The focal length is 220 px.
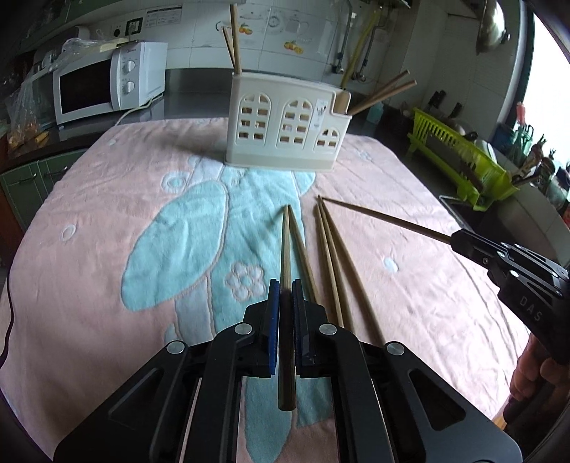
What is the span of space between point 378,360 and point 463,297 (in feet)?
0.92

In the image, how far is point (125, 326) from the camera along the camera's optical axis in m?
0.13

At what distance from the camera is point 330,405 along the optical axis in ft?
0.42

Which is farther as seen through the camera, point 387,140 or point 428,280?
point 387,140

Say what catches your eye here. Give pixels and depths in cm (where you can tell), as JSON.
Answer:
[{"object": "white microwave", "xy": [107, 83]}, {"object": "long stick", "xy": [384, 218]}, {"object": "green dish rack", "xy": [460, 157], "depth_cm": 52.9}, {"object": "cream utensil holder", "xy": [285, 124], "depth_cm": 29.8}]

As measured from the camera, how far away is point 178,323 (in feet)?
0.50

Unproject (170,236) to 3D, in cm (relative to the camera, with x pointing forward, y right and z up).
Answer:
(20.9, -12.3, -0.7)

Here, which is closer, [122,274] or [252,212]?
[122,274]

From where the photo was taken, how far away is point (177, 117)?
19.77 inches

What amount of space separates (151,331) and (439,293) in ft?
1.05

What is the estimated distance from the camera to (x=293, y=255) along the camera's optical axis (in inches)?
9.04

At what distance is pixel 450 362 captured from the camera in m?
0.16

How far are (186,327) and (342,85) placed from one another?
48.58 inches

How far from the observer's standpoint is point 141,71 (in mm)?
451

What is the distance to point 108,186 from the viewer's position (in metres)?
0.24

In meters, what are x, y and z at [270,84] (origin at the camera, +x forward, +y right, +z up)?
(0.248, -0.022, 0.197)

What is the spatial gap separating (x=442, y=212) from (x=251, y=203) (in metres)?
0.40

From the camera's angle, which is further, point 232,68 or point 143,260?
point 232,68
